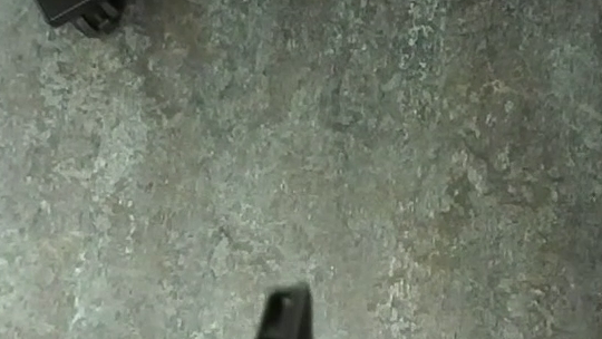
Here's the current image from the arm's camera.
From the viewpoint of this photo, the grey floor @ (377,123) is eighty-seven centimetres away.
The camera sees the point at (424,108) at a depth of eighty-seven centimetres.
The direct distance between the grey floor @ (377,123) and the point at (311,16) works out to fourteen centimetres.
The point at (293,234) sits eighty-six centimetres from the camera.
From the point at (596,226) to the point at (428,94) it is twenty-three centimetres.
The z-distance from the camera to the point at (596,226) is eighty-three centimetres.
